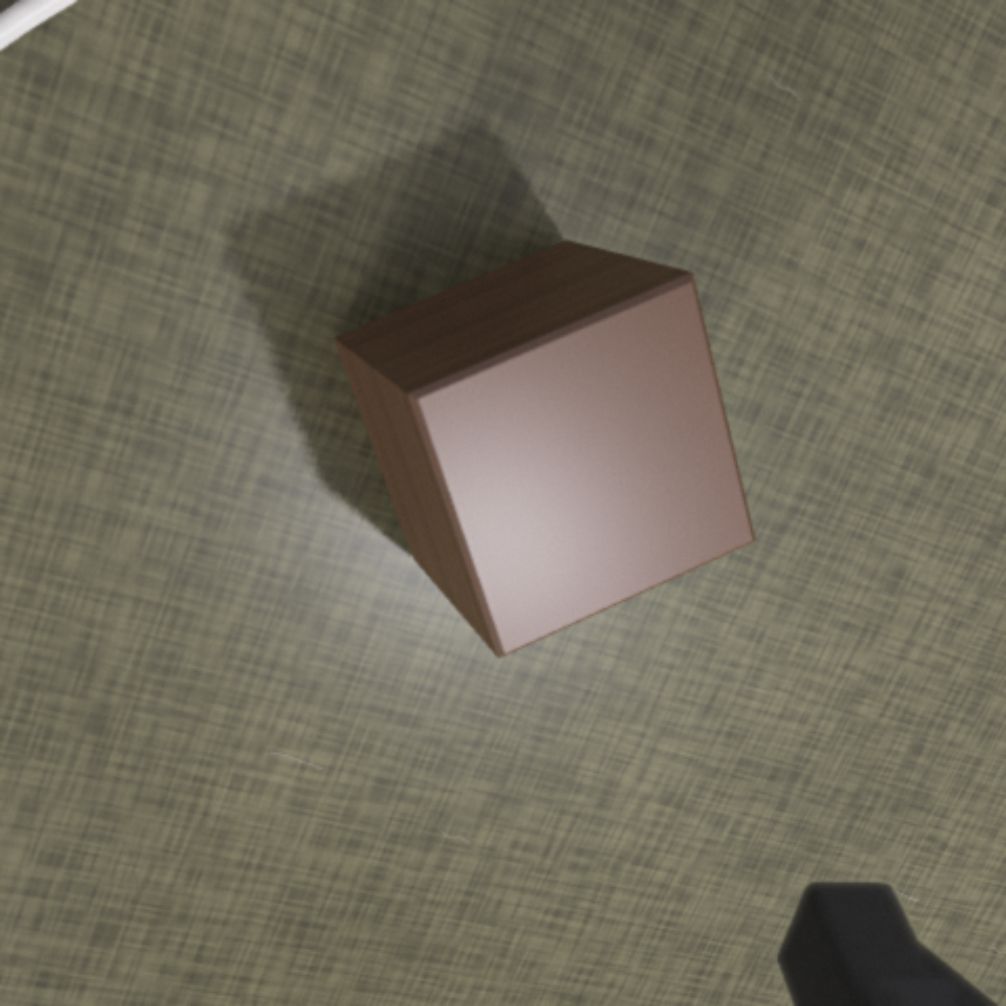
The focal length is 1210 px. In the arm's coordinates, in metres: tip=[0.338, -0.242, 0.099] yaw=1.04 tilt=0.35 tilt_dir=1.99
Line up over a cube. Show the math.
Cube: at (552, 436)
Going straight down, the gripper lands at: (174, 448)
Error right in the picture ≈ 0.062 m
Error up in the picture ≈ 0.017 m
Picture right, in the arm's axes = (cos(yaw), sin(yaw)) = (cos(1.04), sin(1.04)) = (0.506, 0.862)
Picture up, in the arm's axes = (-sin(yaw), cos(yaw)) = (-0.862, 0.506)
Move = error right × picture right + error up × picture up = 0.062 × (0.506, 0.862) + 0.017 × (-0.862, 0.506) = (0.017, 0.062) m
Target = tip + move = (0.338, -0.242) + (0.017, 0.062) = (0.355, -0.180) m
Length of the move = √(0.017² + 0.062²) = 0.064 m
Lined up before the move (within 0.02 m)? 0.064 ≥ 0.02, so no
